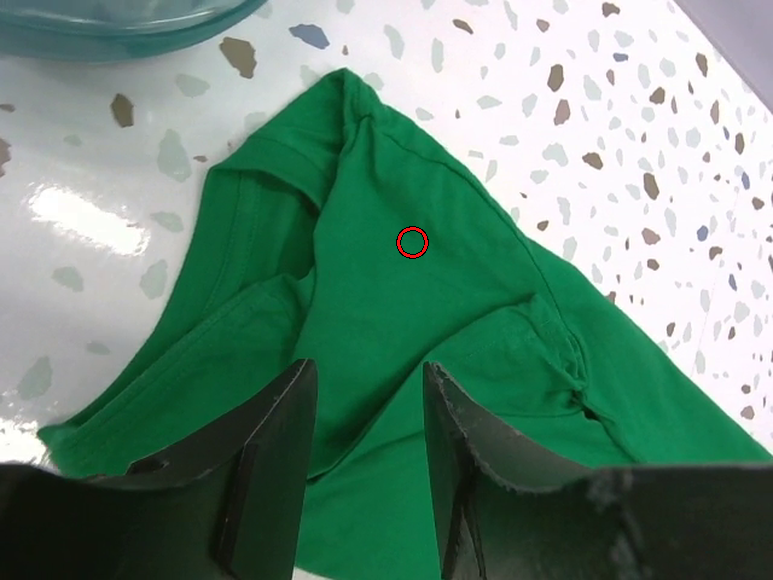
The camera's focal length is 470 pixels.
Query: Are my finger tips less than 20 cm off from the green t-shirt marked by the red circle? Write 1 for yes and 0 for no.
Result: 1
